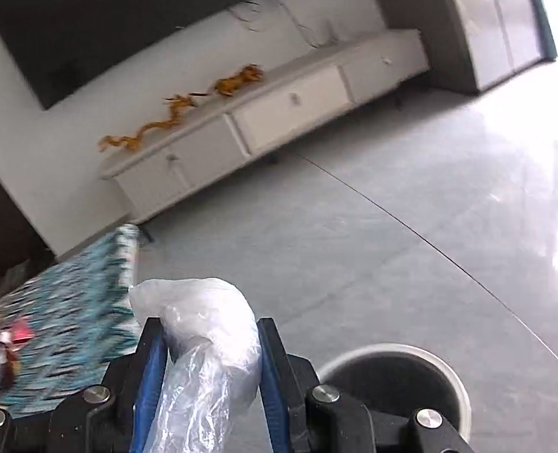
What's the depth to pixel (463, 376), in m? 0.608 meters
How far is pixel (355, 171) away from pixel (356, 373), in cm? 106.9 centimeters
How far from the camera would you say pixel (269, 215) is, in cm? 140.6 centimeters
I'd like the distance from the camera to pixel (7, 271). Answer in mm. 2076 millimeters
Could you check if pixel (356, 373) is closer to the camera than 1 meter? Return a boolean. true
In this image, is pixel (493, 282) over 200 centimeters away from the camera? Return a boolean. false
